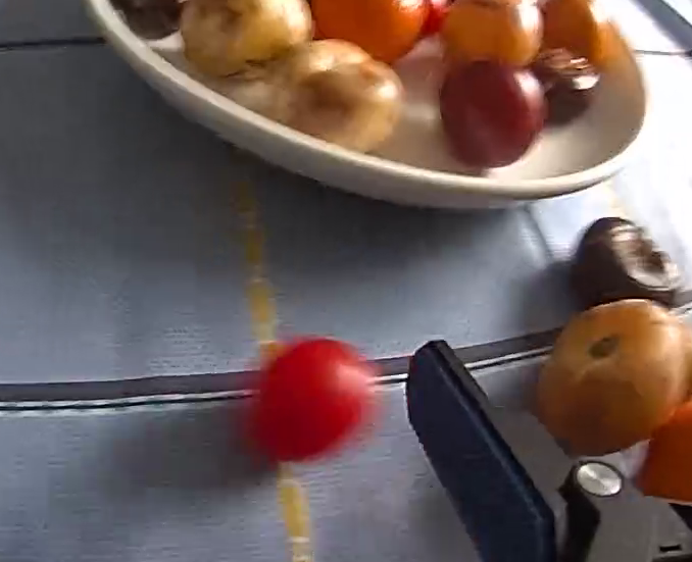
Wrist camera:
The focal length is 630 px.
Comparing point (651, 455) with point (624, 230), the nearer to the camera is point (651, 455).
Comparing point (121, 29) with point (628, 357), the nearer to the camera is point (628, 357).
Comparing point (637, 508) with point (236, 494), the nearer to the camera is point (637, 508).
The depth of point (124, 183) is 0.20 m.
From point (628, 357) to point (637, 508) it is 0.09 m.
